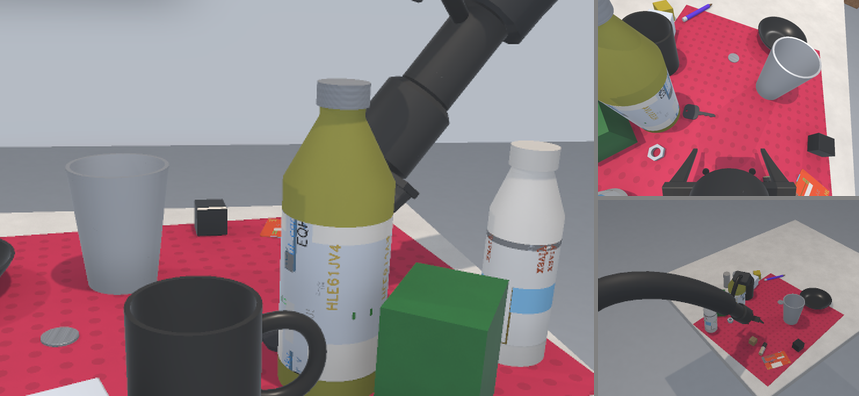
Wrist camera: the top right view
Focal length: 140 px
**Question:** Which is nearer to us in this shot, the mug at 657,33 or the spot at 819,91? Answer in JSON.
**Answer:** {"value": "mug at 657,33"}

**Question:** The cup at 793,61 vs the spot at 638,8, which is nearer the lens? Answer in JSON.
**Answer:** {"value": "cup at 793,61"}

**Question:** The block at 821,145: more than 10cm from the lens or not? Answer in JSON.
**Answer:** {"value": true}

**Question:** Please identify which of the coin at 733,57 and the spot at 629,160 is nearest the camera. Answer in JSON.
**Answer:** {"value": "spot at 629,160"}

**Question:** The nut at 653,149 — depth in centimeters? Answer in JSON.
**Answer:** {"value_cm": 19.9}

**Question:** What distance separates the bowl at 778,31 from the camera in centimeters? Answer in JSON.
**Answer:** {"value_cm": 37.1}

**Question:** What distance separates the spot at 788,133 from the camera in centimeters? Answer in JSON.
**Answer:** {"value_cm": 25.7}

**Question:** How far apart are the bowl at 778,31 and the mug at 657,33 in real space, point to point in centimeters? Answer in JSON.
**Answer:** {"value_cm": 29.4}

